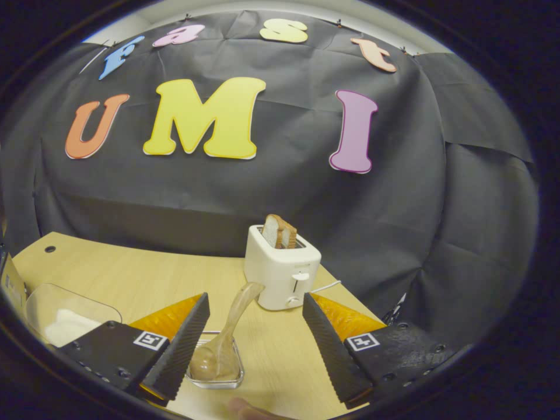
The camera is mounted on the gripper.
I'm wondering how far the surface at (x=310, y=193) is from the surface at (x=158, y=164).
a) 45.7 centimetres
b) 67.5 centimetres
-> a
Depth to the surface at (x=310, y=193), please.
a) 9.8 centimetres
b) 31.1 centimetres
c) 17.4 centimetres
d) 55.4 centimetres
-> d
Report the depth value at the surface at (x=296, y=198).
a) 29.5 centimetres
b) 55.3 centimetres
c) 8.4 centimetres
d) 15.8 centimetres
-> b
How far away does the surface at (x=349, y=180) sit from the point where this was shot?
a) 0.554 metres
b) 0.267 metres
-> a
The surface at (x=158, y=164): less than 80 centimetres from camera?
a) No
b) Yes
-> b
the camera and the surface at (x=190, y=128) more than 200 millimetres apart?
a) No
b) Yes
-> b
